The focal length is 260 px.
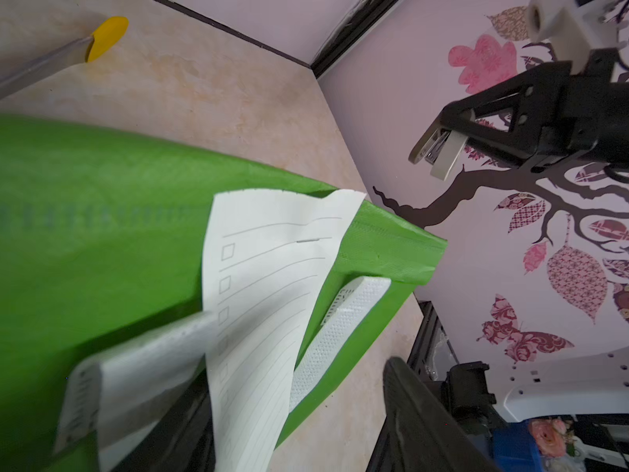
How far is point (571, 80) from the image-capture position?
0.659 feet

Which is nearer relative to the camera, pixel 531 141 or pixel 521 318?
pixel 531 141

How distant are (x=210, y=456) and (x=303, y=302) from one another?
6.5cm

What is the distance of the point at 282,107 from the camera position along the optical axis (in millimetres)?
538

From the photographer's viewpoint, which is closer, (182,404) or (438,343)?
(182,404)

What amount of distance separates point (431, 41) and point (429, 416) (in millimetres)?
803

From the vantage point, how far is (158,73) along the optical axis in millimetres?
327

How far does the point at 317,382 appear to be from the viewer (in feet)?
0.608

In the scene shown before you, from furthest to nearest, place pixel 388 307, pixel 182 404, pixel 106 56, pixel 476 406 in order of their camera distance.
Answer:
pixel 476 406
pixel 106 56
pixel 388 307
pixel 182 404

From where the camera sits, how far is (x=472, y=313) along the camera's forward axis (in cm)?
75.0

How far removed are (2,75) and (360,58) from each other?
757mm

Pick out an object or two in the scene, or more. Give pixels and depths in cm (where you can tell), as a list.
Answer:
- white handles [338,322]: 17.0 cm
- thin metal staple [308,240]: 11.2 cm
- receipt [269,285]

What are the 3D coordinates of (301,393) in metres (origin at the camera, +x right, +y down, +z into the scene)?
(-0.009, 0.098, 0.179)

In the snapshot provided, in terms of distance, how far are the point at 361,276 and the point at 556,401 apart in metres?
0.409

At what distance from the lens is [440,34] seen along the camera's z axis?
638mm

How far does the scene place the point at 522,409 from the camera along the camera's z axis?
1.320 ft

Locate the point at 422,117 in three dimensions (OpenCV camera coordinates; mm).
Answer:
(282, -293, 699)

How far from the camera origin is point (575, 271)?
0.612 meters
